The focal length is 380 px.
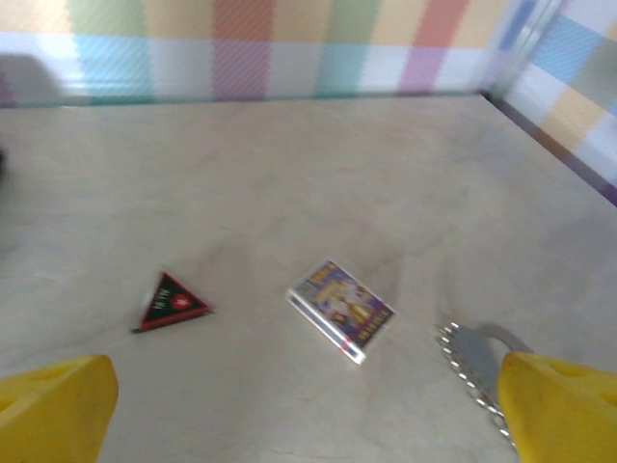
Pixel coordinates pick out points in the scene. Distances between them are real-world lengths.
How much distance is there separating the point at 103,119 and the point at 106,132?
3.2cm

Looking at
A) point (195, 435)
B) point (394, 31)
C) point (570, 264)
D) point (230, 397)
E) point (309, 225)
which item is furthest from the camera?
point (394, 31)

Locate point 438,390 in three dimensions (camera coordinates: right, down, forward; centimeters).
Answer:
(11.7, 13.6, 32.6)

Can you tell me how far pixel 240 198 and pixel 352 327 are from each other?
20.1cm

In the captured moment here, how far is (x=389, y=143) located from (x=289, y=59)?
209mm

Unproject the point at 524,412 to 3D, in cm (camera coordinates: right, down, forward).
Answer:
(5.0, 4.0, 8.4)

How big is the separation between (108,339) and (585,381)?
318 millimetres

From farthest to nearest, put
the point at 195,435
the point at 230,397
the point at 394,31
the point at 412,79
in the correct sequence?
the point at 412,79 → the point at 394,31 → the point at 230,397 → the point at 195,435

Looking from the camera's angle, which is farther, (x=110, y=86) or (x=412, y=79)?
(x=412, y=79)

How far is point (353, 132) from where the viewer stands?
58.5cm

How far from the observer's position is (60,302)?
0.317 meters

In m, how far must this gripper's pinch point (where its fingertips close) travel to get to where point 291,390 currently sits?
0.229

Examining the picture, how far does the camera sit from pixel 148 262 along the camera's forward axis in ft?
1.177

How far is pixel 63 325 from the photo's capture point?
0.304 m

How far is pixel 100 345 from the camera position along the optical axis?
29.8 centimetres

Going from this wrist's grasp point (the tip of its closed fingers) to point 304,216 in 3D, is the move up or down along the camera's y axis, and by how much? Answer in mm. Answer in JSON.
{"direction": "up", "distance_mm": 54}

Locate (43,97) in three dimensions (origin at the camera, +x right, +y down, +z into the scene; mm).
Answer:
(-350, -182, 506)

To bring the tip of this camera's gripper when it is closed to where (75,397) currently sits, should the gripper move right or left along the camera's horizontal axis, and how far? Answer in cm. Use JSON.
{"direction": "left", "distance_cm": 4.9}

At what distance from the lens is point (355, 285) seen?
361 mm

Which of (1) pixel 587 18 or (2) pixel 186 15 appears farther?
(1) pixel 587 18

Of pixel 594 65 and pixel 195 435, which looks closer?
pixel 195 435

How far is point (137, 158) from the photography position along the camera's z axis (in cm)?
45.5

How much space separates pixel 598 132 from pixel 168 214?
2.411 ft

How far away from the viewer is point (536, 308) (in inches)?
16.14

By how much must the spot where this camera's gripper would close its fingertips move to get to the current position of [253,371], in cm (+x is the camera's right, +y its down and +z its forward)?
(-4.1, 7.8, 21.5)

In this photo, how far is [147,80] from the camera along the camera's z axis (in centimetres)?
54.1

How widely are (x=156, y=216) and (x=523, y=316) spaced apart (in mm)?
404
